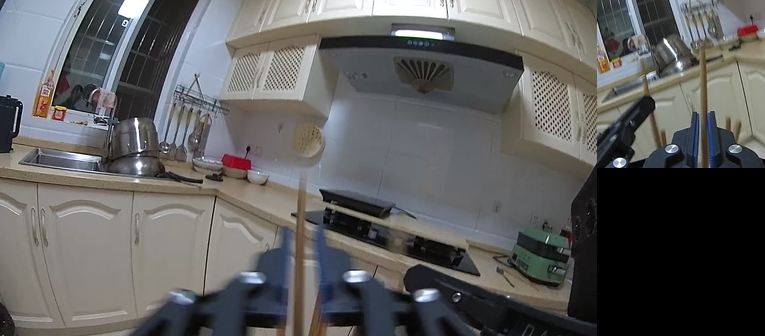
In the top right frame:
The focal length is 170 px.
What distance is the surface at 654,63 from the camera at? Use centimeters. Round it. 148 cm
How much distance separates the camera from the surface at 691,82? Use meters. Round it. 1.09 m
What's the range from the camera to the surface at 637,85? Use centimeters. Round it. 126 cm
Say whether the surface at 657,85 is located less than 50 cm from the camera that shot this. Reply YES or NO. NO
